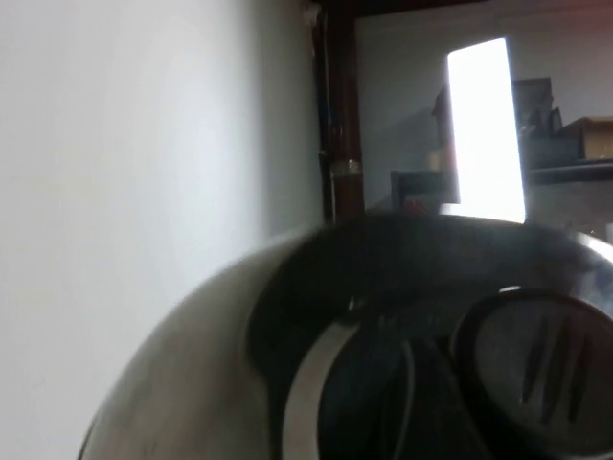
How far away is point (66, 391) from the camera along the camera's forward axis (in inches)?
32.53

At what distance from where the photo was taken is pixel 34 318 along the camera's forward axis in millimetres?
783

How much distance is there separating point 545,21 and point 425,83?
53.4cm

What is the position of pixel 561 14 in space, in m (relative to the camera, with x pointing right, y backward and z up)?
(1.064, -2.399, 0.918)

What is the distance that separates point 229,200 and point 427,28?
152.2 centimetres

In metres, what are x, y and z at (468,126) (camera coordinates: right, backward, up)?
(0.654, -2.294, 0.438)

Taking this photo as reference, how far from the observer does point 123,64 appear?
41.73 inches

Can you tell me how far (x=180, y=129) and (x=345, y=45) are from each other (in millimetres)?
1518

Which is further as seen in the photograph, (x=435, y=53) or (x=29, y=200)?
(x=435, y=53)

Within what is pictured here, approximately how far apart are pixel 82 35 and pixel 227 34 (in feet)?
2.260

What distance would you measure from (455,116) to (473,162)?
0.668 ft

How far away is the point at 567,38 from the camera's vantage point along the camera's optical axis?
238.5cm

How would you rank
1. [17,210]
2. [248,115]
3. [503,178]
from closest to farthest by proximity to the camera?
1. [17,210]
2. [248,115]
3. [503,178]

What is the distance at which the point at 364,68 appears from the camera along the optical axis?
258.7cm

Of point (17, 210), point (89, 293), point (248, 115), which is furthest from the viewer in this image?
point (248, 115)

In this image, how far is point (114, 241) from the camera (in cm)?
98.2

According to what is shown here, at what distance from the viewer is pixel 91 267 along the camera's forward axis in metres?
0.916

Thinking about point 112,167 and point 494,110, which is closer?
point 112,167

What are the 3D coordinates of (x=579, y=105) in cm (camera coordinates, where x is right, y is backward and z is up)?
(111.4, -234.9, 53.1)

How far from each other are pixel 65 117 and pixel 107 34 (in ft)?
0.702

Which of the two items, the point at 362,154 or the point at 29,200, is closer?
the point at 29,200

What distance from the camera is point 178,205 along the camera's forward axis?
1214 millimetres

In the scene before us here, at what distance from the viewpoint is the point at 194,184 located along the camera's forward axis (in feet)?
4.266
